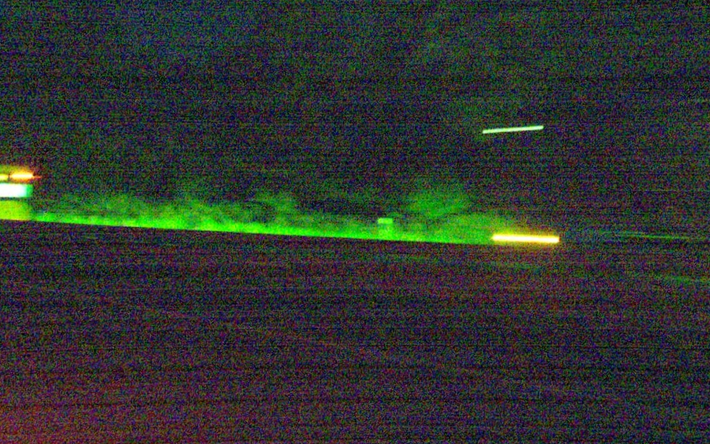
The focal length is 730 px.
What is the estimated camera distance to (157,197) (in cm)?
5838

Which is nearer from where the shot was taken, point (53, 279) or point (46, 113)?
point (53, 279)

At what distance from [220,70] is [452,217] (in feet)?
140

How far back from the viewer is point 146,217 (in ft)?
155

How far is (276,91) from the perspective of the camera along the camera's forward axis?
56319mm

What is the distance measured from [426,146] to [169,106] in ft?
122

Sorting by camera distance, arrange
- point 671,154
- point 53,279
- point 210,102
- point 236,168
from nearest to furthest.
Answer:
1. point 53,279
2. point 671,154
3. point 236,168
4. point 210,102

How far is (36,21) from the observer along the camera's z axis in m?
80.9

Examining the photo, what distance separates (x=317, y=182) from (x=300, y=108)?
17284mm

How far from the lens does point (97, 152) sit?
6267 centimetres

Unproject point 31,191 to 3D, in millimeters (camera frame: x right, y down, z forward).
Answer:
(-13238, -1253, 31172)

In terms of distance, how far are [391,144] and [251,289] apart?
46.4m

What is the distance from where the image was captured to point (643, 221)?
14.0m

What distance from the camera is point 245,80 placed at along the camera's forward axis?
59.6 metres

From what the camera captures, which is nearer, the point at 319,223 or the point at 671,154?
the point at 671,154

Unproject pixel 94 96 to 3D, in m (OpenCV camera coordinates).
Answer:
(-24.42, -11.56, 70.32)

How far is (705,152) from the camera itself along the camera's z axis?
1306 cm

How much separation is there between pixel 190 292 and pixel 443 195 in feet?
81.4

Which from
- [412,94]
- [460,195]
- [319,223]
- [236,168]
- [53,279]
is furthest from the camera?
[236,168]

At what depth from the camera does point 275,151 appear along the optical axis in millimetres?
61944

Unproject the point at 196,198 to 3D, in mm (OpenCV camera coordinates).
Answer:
(-10921, -1617, 51833)

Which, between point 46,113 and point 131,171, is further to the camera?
point 46,113

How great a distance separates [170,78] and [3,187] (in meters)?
51.2
